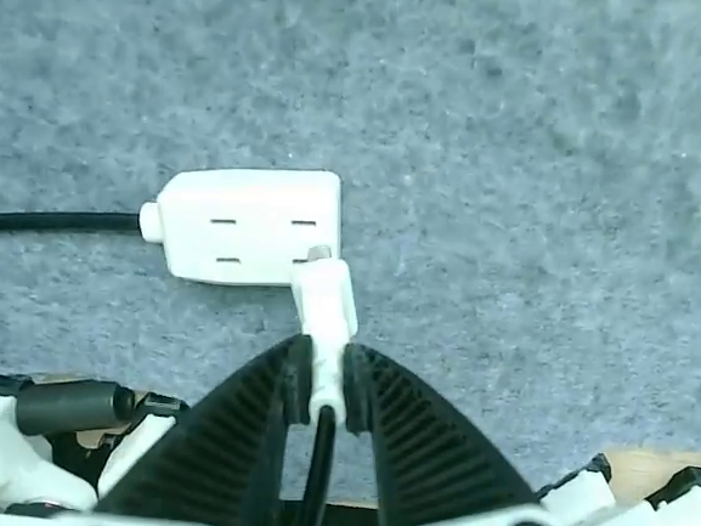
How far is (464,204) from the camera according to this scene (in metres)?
0.168

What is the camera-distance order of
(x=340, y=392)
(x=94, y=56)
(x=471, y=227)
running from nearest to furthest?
(x=340, y=392)
(x=94, y=56)
(x=471, y=227)

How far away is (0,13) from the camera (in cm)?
13.8

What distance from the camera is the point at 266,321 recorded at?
0.610ft

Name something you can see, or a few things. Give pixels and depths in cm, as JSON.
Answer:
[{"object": "white outlet block", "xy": [246, 224], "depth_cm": 14.9}, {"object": "white two-prong plug", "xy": [324, 300], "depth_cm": 14.0}]

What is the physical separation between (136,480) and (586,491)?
19.5 cm

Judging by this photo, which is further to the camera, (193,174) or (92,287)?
(92,287)

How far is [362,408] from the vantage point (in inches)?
4.59

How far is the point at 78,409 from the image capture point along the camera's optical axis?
7.47 inches

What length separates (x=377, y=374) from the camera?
0.394 feet

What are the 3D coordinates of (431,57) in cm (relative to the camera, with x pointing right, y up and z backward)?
(2.2, 5.5, -14.7)

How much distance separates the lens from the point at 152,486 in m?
0.085

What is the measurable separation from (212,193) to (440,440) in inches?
3.43

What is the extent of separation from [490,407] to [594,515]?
63 millimetres

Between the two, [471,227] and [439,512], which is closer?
[439,512]

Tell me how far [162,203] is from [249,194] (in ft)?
0.077

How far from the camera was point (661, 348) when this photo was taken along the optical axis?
0.651ft

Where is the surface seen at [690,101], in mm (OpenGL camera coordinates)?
(97, 46, -154)
